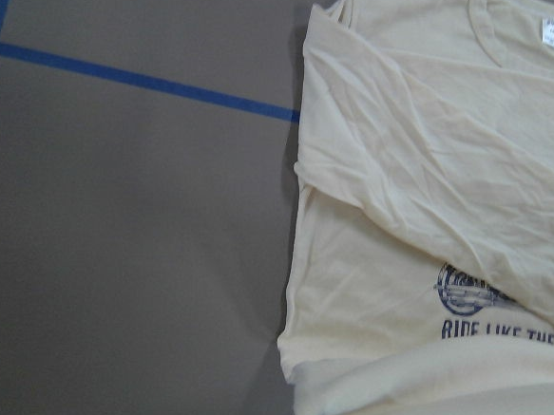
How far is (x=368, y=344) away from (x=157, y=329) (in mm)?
165

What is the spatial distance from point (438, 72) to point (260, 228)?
0.683 ft

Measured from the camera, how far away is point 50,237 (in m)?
0.321

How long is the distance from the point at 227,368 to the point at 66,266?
14.1cm

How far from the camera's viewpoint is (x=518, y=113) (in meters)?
0.397

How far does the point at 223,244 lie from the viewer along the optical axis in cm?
34.2

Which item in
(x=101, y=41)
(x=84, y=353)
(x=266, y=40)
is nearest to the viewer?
(x=84, y=353)

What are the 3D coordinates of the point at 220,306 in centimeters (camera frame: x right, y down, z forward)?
(-4.3, 7.6, 33.8)

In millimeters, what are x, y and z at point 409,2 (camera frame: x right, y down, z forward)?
(116, -180, 389)

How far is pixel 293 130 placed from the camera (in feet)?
1.187

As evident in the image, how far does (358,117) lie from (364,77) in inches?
1.41

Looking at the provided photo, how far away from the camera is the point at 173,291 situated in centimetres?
33.3

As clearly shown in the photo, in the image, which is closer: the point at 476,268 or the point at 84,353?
the point at 84,353

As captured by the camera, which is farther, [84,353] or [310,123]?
[310,123]

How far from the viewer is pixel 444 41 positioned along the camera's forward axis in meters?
0.393

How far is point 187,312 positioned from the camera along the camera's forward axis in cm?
33.3

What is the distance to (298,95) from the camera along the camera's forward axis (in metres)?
0.366

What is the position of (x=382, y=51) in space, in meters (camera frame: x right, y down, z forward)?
(0.090, -0.134, 0.380)

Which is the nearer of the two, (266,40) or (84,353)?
(84,353)

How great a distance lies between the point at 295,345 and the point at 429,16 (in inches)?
12.02

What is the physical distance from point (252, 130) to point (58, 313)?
0.652 ft

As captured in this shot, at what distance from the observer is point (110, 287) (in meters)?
0.325

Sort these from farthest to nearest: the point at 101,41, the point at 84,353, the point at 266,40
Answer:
the point at 266,40
the point at 101,41
the point at 84,353
